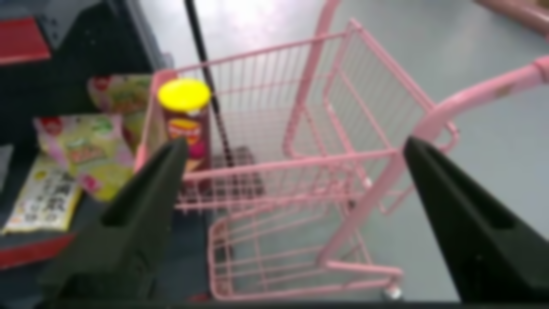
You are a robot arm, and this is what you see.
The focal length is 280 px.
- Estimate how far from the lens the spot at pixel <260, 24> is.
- about 7.4 feet
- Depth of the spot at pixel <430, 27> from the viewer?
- about 7.3 feet
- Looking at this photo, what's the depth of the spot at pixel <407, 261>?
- about 3.3 feet
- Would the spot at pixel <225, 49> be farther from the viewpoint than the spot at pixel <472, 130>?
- yes
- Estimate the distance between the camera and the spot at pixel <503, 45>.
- about 6.6 feet
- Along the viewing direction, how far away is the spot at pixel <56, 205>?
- about 2.0 feet
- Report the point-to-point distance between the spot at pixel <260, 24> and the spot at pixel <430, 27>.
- about 4.4 feet
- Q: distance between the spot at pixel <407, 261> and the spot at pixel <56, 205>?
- about 3.5 feet
